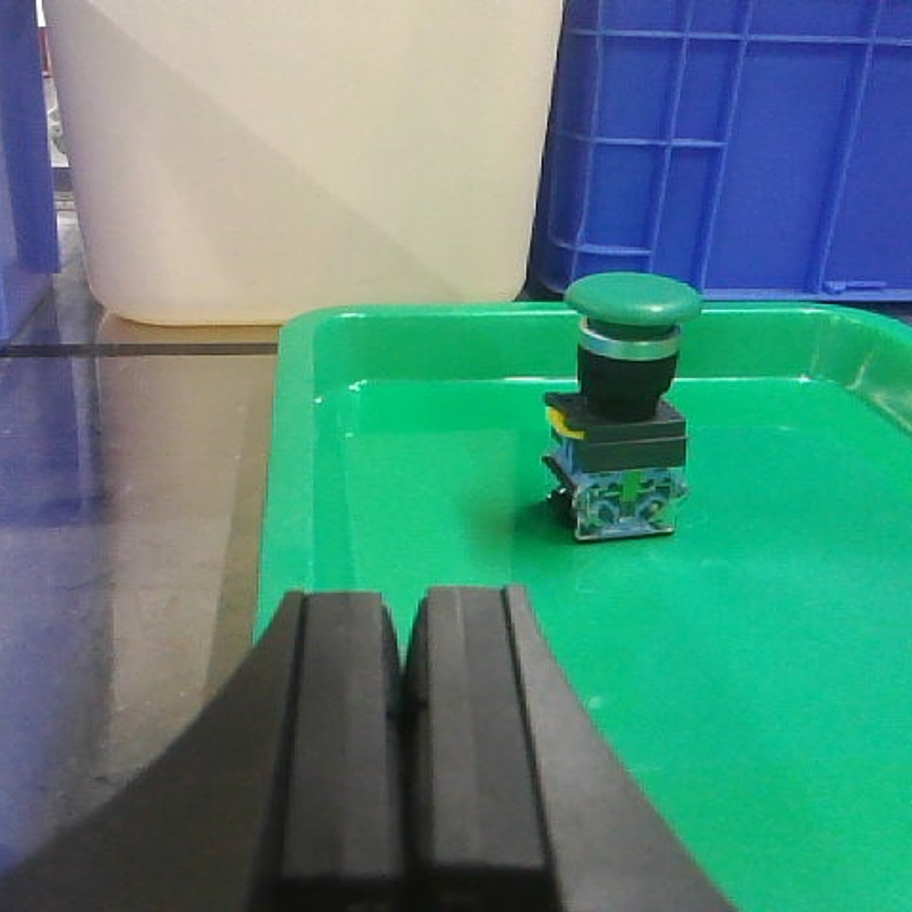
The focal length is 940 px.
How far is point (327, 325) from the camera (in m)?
0.384
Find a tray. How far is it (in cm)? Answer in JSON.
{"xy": [800, 665], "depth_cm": 23.9}
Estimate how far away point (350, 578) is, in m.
0.268
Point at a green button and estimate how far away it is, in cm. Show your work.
Pixel: (620, 299)
Edges: (565, 299), (700, 299)
Size in the image = 700 - 565 = 135 px
Physical size ~ 3.7 cm
Depth = focal length * physical size / size in the image = 940 * 3.7 / 135 = 25.8 cm
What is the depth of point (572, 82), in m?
0.468
